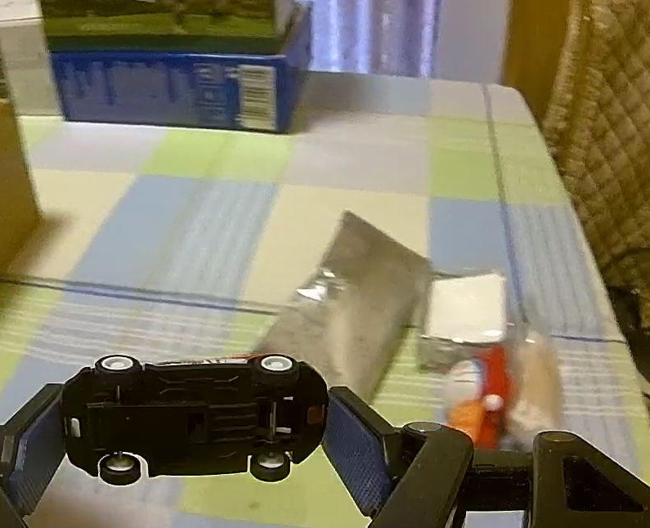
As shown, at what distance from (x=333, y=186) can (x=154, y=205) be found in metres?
0.173

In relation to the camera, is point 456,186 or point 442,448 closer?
point 442,448

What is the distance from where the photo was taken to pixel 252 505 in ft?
1.087

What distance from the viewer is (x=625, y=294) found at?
866 millimetres

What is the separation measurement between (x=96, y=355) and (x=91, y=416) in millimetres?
315

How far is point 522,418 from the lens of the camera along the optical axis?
0.348m

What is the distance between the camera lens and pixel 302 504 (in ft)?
1.099

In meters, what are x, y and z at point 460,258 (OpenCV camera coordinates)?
(0.117, -0.004, 0.515)

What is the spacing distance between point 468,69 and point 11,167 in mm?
830

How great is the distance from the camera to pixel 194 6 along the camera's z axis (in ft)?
1.904

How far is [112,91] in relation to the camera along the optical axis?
0.649m

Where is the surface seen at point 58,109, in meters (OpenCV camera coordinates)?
(-0.321, -0.191, 0.682)

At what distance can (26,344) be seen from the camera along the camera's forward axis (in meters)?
0.412

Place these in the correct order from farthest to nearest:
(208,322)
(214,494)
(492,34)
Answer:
(492,34), (208,322), (214,494)

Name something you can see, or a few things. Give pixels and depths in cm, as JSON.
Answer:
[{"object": "toy car", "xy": [195, 418], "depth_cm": 12.8}]

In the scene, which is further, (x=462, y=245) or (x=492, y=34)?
(x=492, y=34)

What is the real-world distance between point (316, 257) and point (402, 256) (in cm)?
7.9

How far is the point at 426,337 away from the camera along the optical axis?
1.360ft
